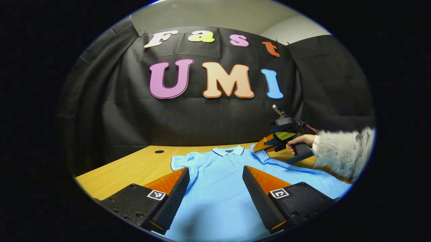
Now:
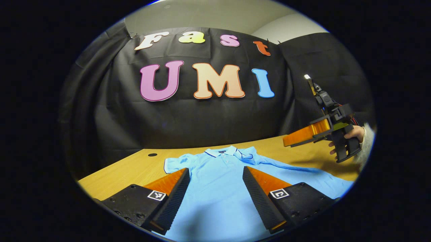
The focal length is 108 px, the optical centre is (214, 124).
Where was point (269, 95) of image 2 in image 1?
[278, 96]
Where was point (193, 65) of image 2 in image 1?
[203, 64]
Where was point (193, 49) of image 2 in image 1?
[203, 48]
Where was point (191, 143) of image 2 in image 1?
[198, 142]
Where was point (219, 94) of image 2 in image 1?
[228, 93]
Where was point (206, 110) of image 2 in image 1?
[215, 108]
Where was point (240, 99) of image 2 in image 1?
[249, 100]
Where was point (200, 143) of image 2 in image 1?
[208, 141]
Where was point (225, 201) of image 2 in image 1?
[231, 200]
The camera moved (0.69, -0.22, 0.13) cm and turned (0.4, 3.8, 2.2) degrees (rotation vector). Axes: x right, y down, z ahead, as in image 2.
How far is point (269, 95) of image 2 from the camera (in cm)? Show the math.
Match in image 1: (278, 96)
Lens distortion: too large to triangulate
Depth ≈ 70.8 cm
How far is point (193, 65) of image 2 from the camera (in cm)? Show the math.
Match in image 1: (203, 64)
Lens distortion: too large to triangulate
Depth ≈ 61.7 cm
